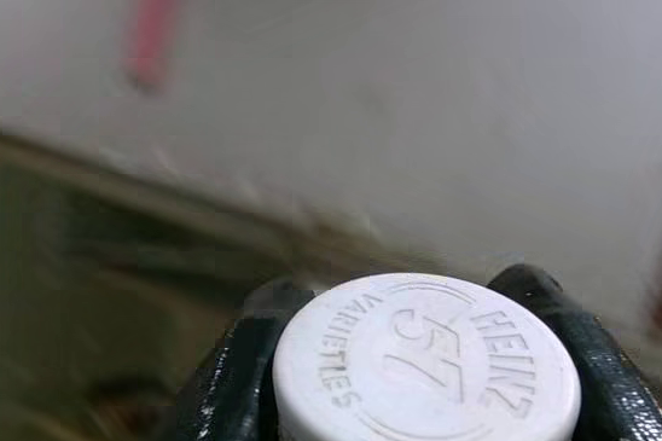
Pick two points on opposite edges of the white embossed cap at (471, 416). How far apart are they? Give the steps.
True span ≈ 3.5 cm
Edge pixels: (279, 416), (576, 416)
Span in the image = 576 - 279 = 297 px
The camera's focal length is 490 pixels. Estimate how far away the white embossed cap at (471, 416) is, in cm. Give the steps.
Depth = focal length * true span / span in the image = 490 * 3.5 / 297 = 5.8 cm
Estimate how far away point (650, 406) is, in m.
0.06
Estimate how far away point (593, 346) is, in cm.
6.6
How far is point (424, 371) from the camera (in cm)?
6.1
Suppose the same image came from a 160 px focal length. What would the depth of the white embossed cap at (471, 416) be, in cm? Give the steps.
Depth = focal length * true span / span in the image = 160 * 3.5 / 297 = 1.9 cm
